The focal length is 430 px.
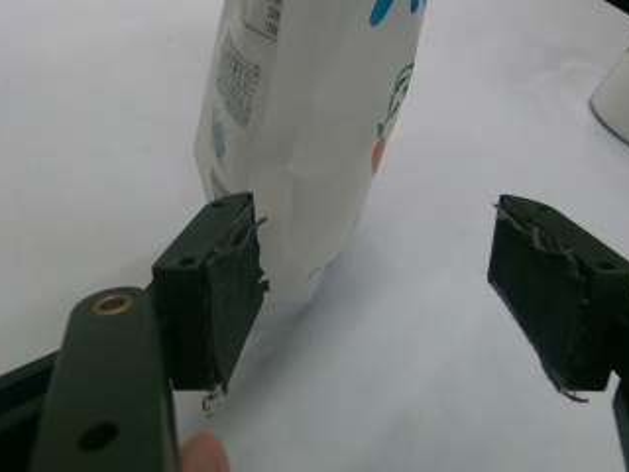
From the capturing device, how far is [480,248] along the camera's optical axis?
184mm

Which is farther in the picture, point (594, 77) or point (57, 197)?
point (594, 77)

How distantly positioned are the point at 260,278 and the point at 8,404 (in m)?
0.055

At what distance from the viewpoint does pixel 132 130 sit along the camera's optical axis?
0.611ft

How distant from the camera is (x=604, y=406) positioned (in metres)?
0.146

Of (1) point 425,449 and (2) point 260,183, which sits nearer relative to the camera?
(2) point 260,183

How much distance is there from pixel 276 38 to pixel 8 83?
0.520 feet

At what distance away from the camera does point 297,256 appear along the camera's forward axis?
11.1cm

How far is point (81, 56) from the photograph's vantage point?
211mm

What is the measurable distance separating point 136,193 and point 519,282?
137 mm

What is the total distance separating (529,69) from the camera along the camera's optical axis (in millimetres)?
314

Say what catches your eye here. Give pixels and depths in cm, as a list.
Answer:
- bag [311,126]: 9.9 cm

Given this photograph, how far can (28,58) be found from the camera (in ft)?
0.665

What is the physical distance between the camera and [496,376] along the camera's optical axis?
5.73 inches

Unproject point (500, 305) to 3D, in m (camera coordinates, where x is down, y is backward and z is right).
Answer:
(0.028, -0.166, 0.075)

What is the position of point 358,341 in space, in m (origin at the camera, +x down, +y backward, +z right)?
(0.036, -0.144, 0.015)

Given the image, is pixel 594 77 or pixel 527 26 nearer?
pixel 594 77

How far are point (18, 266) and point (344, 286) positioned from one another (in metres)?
0.105
